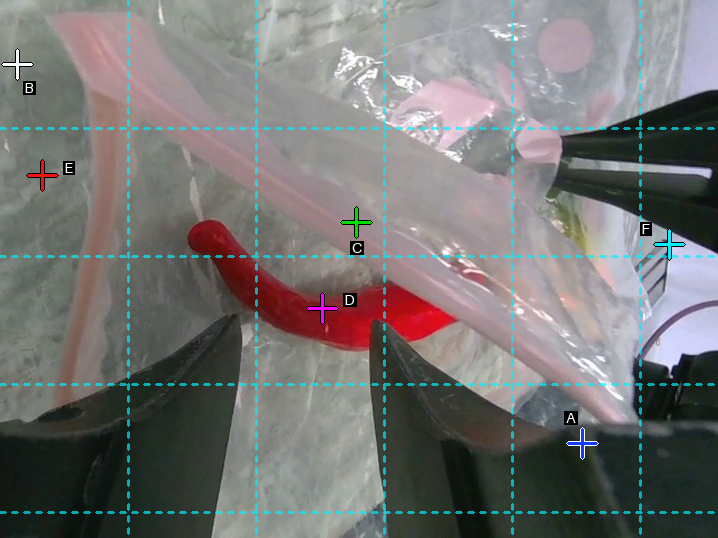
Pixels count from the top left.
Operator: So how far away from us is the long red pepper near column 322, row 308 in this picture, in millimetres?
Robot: 182
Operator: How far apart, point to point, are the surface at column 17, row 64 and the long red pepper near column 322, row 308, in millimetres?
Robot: 118
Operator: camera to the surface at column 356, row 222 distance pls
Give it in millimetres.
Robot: 156
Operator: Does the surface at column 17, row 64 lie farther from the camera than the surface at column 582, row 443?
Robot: Yes.
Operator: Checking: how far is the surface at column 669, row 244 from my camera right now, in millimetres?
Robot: 641
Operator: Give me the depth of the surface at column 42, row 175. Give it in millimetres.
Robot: 122
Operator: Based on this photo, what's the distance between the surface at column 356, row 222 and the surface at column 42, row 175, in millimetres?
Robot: 90
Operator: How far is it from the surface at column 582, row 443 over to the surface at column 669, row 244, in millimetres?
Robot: 715
